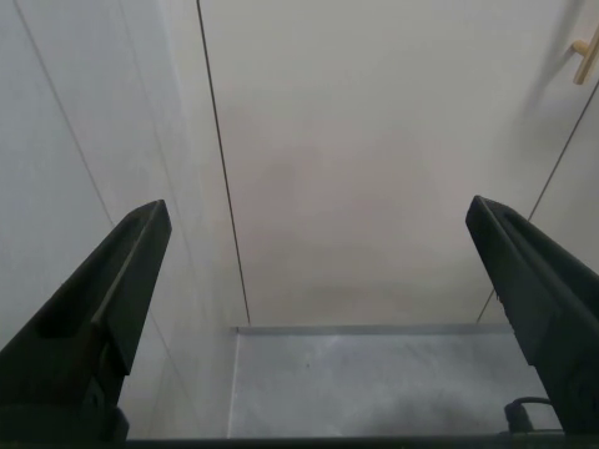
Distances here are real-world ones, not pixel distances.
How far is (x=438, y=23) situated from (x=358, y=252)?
0.32 m

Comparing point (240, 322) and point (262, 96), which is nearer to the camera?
point (262, 96)

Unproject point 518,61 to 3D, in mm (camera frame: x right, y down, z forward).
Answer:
(210, -157, 392)

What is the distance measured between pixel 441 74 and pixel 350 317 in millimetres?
440

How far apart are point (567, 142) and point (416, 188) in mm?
171

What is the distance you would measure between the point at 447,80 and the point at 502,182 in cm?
17.1

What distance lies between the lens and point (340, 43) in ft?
1.22

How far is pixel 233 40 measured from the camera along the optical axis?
364 mm

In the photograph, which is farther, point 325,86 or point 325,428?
point 325,428

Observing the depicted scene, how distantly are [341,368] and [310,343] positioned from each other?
0.241 feet

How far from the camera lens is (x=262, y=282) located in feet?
2.07

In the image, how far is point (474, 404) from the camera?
2.315 feet

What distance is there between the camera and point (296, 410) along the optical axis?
684 millimetres

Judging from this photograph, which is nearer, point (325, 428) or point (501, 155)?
point (501, 155)

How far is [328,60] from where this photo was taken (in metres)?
0.38

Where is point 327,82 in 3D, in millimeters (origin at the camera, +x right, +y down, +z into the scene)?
(27, -138, 397)

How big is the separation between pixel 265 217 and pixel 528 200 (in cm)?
33.9

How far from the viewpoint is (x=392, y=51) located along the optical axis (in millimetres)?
380

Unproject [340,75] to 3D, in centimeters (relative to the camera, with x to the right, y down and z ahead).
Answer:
(3.9, -14.4, 39.3)

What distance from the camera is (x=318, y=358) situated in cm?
74.8

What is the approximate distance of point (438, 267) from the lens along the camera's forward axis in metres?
0.62
